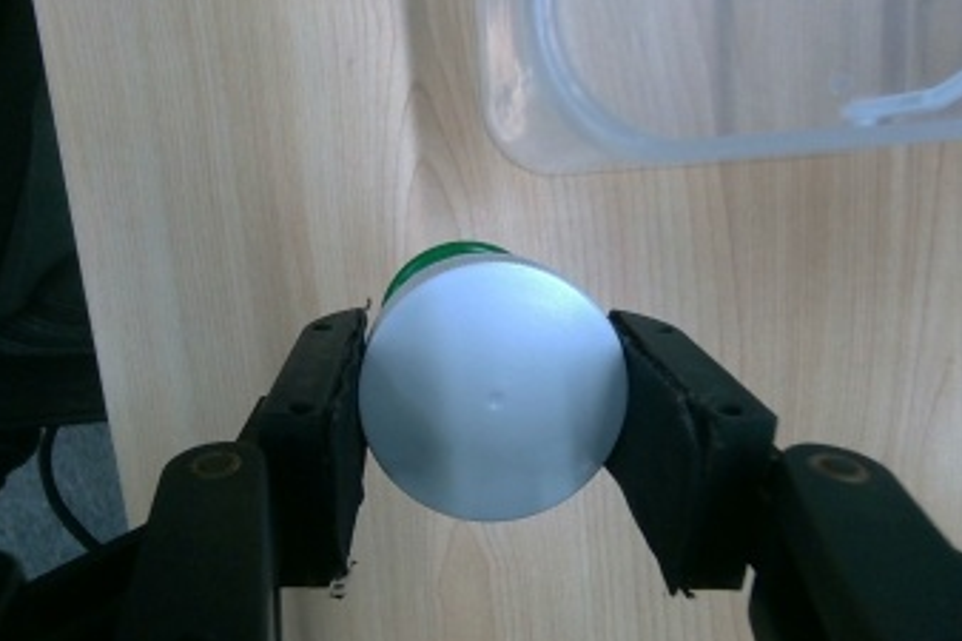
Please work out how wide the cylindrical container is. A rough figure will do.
4 centimeters.
